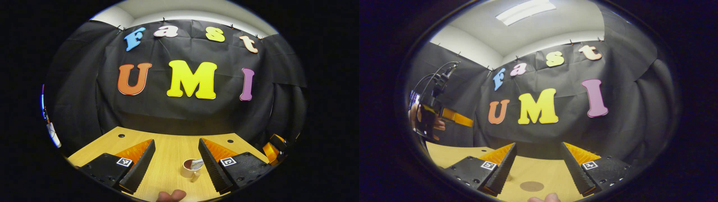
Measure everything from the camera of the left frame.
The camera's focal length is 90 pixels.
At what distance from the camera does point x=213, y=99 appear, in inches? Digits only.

23.9

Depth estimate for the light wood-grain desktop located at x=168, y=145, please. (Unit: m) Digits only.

0.502

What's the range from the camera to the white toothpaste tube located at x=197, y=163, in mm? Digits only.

224

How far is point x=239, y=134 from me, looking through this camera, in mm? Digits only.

650

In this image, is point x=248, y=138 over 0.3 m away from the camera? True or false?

True

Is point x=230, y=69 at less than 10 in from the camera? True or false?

False

